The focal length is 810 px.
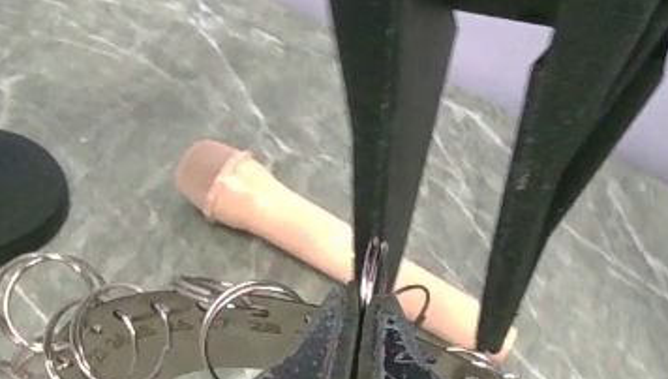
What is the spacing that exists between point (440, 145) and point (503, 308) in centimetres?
50.3

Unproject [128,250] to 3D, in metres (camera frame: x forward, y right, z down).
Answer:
(0.503, -0.123, 0.037)

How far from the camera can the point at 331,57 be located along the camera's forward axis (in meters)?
0.710

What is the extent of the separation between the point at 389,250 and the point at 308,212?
350 mm

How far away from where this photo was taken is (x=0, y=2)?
658mm

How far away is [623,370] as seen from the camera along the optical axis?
0.517 meters

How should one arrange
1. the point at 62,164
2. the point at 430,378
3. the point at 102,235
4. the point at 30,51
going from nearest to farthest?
the point at 430,378 → the point at 102,235 → the point at 62,164 → the point at 30,51

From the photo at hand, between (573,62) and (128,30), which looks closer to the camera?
(573,62)

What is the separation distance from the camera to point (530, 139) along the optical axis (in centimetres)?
14.0

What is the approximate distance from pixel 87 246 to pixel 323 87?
25.4 centimetres

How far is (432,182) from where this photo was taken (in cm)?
61.4

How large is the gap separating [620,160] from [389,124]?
646 millimetres

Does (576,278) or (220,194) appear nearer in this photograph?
(220,194)

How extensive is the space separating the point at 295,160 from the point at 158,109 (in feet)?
0.350

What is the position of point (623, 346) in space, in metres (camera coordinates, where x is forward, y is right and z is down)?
(0.534, 0.197, 0.107)

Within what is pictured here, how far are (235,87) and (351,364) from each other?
0.558 meters

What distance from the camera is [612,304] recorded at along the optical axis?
560 millimetres

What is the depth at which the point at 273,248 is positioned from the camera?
0.529 m

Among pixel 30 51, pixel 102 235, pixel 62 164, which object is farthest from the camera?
pixel 30 51

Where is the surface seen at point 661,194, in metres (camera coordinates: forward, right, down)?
(0.672, 0.280, 0.004)

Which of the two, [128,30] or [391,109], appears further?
[128,30]

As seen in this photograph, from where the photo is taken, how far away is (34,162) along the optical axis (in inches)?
20.40

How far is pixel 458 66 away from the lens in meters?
0.745
